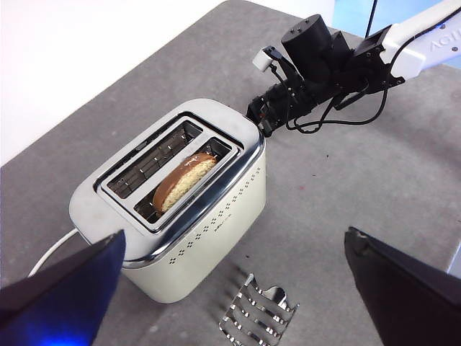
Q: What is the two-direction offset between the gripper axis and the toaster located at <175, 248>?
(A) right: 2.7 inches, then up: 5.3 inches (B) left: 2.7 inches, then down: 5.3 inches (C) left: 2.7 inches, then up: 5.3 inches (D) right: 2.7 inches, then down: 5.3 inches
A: B
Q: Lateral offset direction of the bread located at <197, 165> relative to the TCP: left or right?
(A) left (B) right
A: A
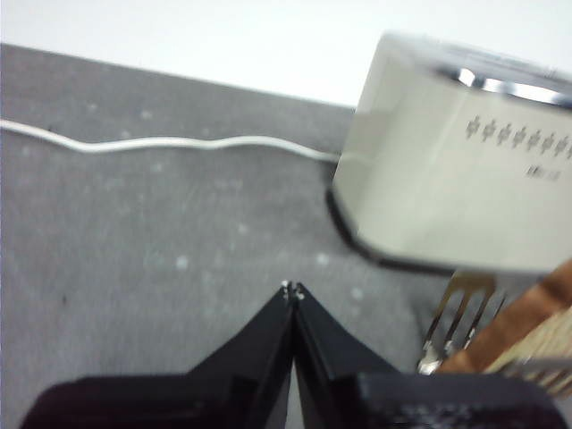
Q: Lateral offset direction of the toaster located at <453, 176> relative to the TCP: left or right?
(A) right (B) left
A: A
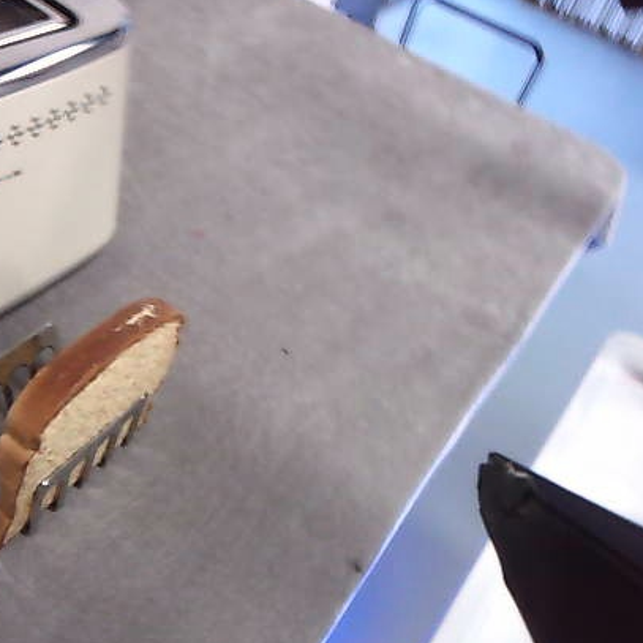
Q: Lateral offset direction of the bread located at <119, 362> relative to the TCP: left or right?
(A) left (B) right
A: A
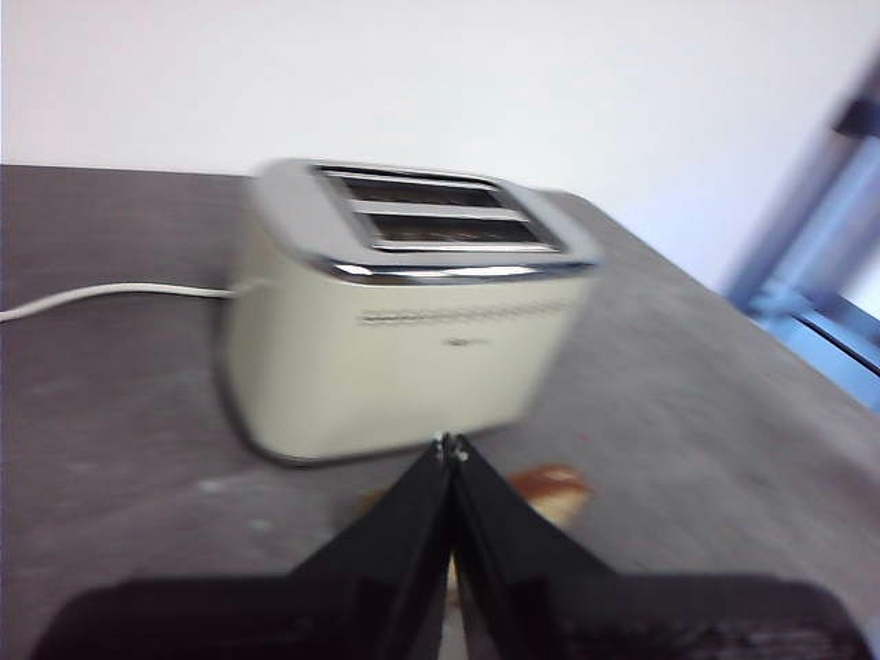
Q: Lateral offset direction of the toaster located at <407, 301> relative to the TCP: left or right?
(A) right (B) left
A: B
